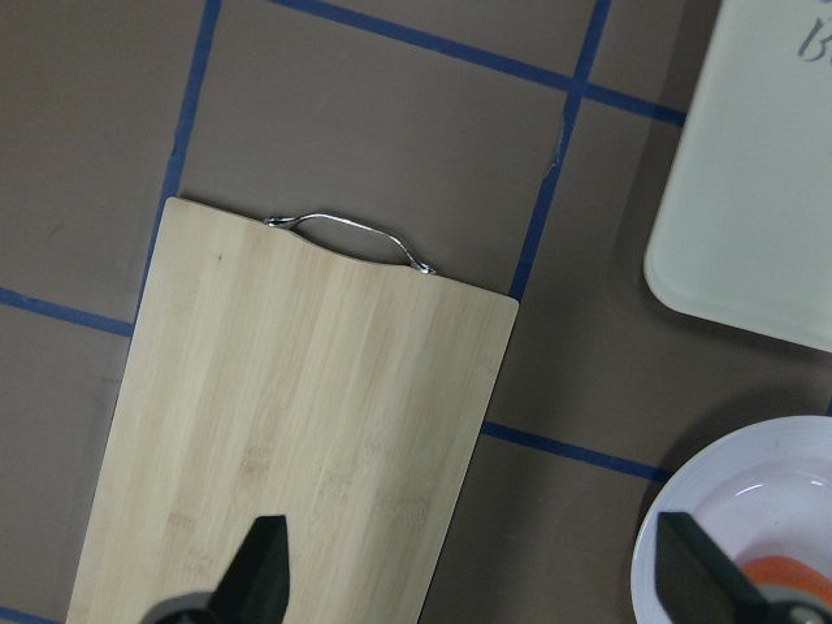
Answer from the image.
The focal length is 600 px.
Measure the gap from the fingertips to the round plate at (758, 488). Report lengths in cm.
35.0
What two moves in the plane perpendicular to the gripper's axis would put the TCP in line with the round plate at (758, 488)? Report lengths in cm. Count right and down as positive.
[22.3, 9.3]
